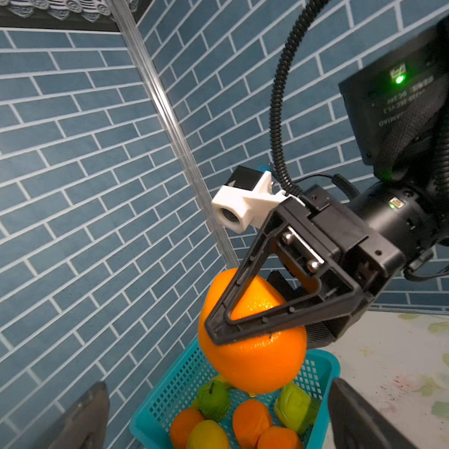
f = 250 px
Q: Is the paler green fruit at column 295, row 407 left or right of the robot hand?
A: Right, I think.
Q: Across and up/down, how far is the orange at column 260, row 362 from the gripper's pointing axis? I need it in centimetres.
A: It's 2.6 cm right and 3.0 cm down.
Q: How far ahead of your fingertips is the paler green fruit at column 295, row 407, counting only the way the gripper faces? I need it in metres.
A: Still 0.210 m.
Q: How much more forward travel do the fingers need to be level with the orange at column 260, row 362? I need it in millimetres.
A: Around 37 mm forward.
